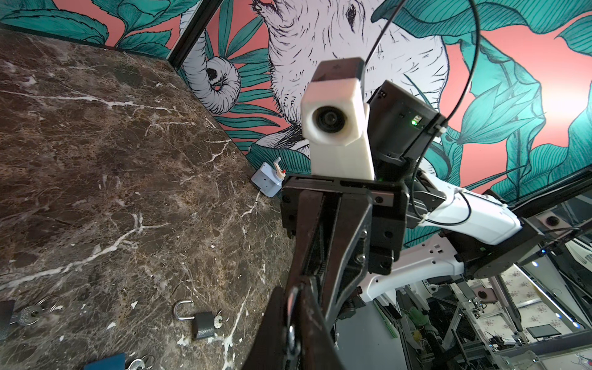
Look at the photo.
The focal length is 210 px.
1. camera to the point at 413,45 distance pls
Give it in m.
about 0.542 m
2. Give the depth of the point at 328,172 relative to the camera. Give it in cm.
about 17.3 cm
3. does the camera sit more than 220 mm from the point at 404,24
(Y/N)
Y
